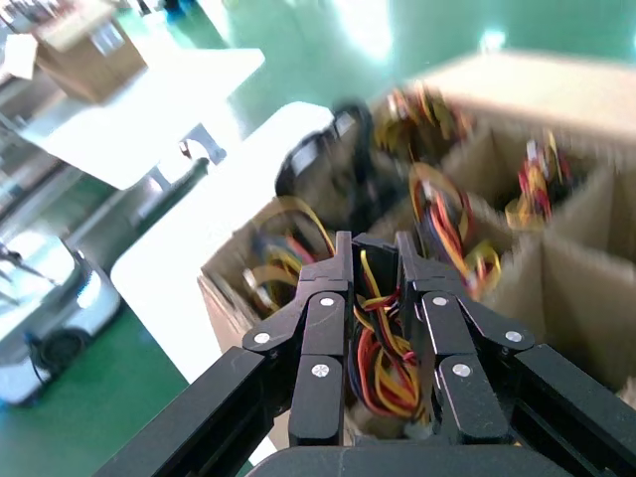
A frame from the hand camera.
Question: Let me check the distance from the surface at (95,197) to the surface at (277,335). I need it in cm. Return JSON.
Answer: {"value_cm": 274.5}

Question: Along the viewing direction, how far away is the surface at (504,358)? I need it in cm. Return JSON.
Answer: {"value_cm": 9.7}

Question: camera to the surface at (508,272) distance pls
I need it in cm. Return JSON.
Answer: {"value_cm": 26.4}

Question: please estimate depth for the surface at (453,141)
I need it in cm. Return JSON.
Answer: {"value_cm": 36.8}

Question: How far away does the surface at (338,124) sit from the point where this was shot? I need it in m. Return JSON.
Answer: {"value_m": 0.401}

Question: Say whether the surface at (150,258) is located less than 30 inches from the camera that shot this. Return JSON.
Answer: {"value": false}

